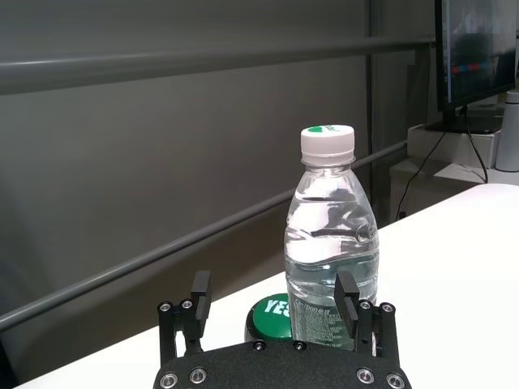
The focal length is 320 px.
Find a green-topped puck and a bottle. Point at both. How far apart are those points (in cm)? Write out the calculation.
Green-topped puck: pixel (268, 318), depth ≈ 31.2 cm
Bottle: pixel (330, 234), depth ≈ 19.1 cm
Offset across the image ≈ 10.3 cm
Depth offset = 31.2 - 19.1 = 12.1 cm
Distance = sqrt(offset across the image^2 + depth offset^2) = sqrt(10.3^2 + 12.1^2) = 15.9 cm
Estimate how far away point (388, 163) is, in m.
1.316
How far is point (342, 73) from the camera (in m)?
1.114
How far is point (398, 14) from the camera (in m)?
1.256
